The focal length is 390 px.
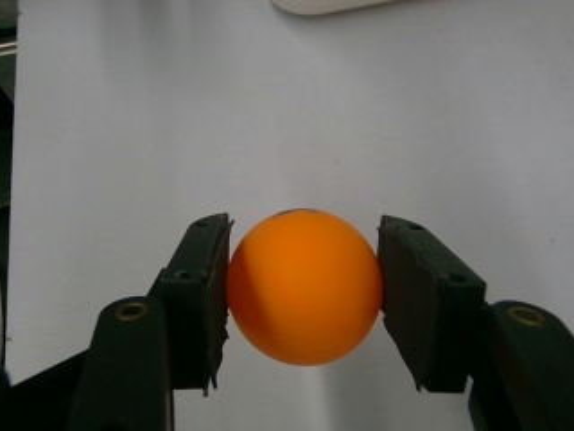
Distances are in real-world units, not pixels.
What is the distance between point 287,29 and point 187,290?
8.08 inches

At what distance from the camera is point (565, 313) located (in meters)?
0.17

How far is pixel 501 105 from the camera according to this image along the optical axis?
0.21 metres

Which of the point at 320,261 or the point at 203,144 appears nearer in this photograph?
the point at 320,261

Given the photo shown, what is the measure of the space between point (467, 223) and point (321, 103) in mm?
95

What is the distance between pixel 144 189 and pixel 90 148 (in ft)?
0.14

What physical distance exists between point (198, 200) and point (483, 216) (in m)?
0.14

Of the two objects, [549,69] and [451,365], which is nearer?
[451,365]

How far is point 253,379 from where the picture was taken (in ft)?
0.55

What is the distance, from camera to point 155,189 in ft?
0.65

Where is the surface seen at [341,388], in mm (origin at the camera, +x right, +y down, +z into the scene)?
(23, 73, 165)

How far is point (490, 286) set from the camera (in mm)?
176

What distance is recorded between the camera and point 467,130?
202mm

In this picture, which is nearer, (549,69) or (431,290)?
(431,290)

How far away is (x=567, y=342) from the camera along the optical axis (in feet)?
0.20

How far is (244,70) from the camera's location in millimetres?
220

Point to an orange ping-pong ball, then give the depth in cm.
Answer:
(304, 286), 7.3 cm

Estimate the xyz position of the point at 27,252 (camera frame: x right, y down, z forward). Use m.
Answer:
(-0.131, 0.019, 0.189)
